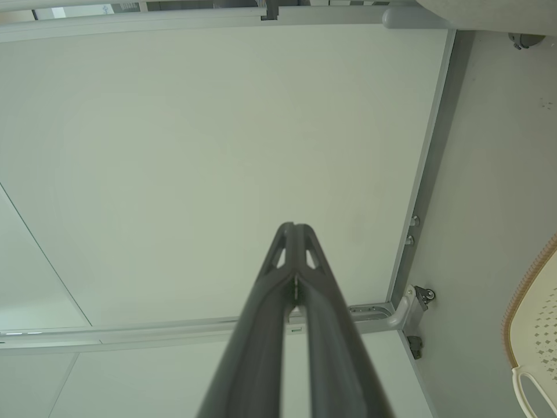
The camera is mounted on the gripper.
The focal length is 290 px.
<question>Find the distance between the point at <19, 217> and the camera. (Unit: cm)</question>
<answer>82.7 centimeters</answer>
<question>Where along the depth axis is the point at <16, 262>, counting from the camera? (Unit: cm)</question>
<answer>91.5 centimeters</answer>
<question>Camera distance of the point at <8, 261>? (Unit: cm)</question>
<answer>91.1 centimeters</answer>
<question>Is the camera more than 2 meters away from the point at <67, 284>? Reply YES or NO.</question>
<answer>NO</answer>
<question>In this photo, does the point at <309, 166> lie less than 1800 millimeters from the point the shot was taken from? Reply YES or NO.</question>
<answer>YES</answer>
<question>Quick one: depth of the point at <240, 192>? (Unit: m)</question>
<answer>0.820 meters</answer>
